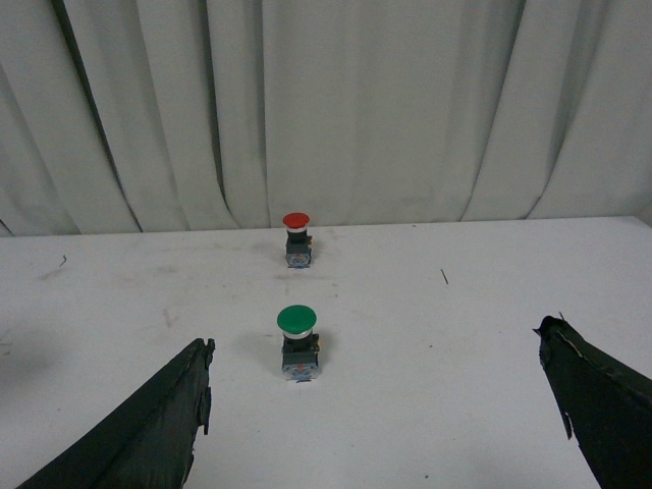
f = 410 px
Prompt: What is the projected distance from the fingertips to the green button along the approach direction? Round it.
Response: 9 in

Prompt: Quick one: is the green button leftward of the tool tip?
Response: Yes

